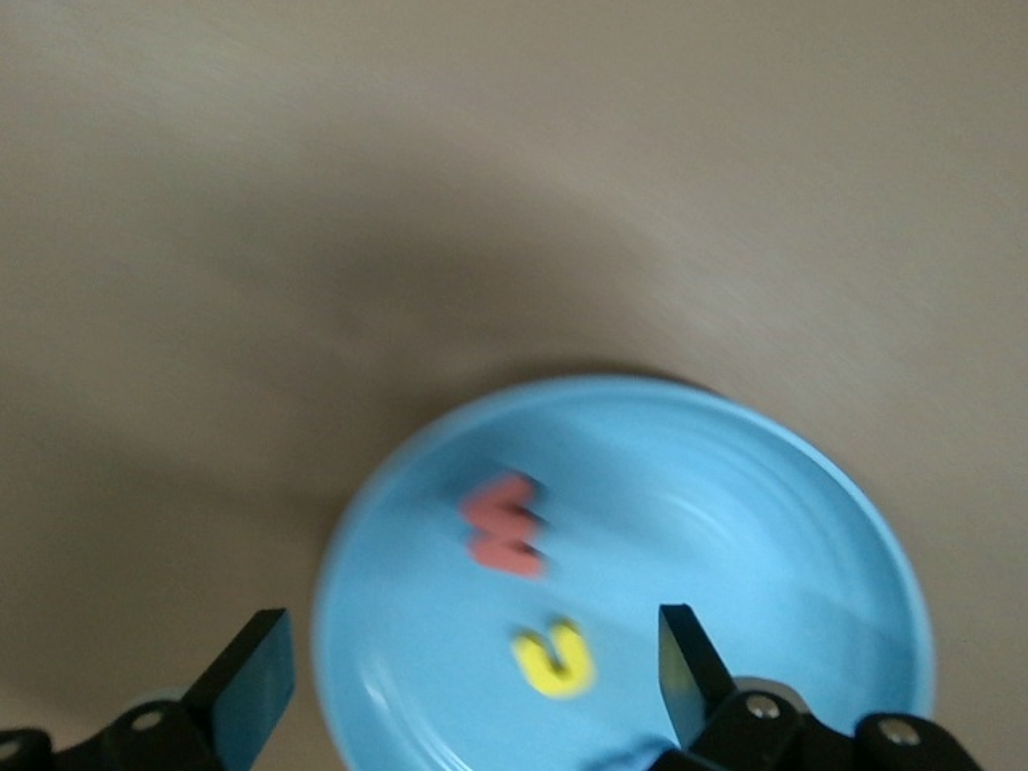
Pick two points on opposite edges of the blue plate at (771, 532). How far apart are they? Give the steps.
Actual size: about 18.5 cm
Edges: (323, 574), (914, 574)
Apparent size = 914 - 323 = 591 px
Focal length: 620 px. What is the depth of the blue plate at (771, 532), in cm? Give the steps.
Depth = focal length * actual size / apparent size = 620 * 18.5 / 591 = 19.4 cm
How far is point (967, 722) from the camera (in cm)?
21.8
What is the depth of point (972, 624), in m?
0.212
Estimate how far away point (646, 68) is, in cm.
19.3
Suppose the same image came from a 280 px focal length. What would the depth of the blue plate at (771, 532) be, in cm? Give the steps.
Depth = focal length * actual size / apparent size = 280 * 18.5 / 591 = 8.8 cm
